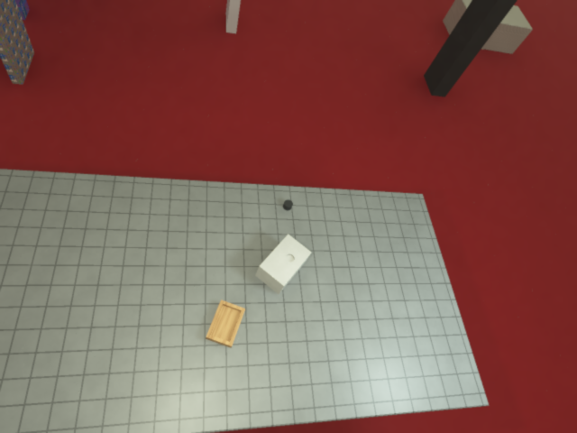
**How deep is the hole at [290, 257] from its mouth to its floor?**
~0.5 cm

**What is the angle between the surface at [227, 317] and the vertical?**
~90°

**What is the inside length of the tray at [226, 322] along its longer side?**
~6.4 cm

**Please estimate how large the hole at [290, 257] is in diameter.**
~1.8 cm

